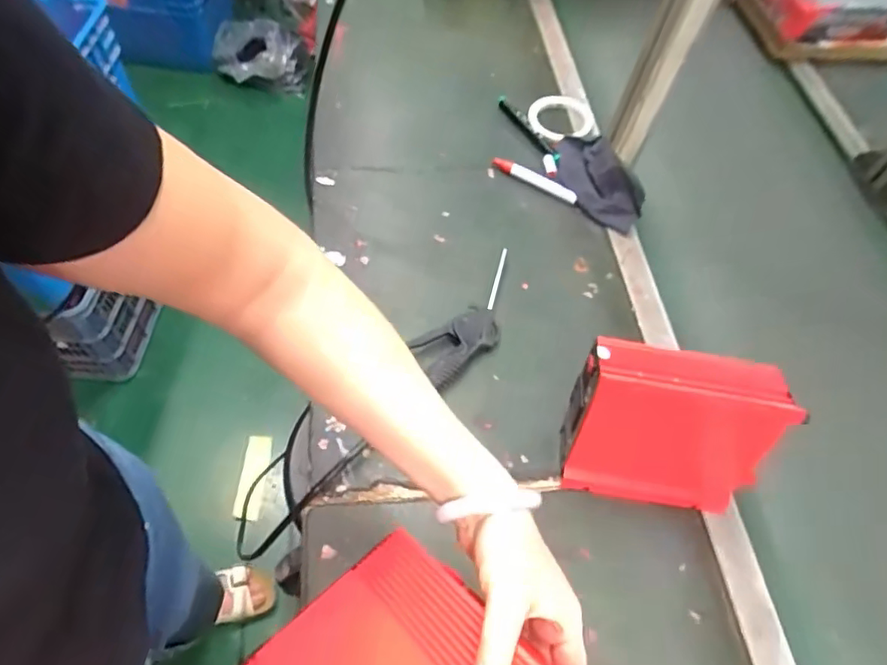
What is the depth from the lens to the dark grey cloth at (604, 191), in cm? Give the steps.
Edges: (561, 139), (634, 223)
Actual span parallel to the image plane ≈ 15.5 cm
Span in the image = √((634 − 561)² + (223 − 139)²) = 111 px
Focal length ≈ 580 px
Distance from the camera = focal length × actual span / span in the image = 580 × 15.5 / 111 = 81.0 cm
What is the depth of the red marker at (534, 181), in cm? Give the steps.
Edges: (492, 159), (577, 199)
Actual span parallel to the image plane ≈ 13.4 cm
Span in the image = √((577 − 492)² + (199 − 159)²) = 94 px
Distance from the camera = focal length × actual span / span in the image = 580 × 13.4 / 94 = 82.7 cm
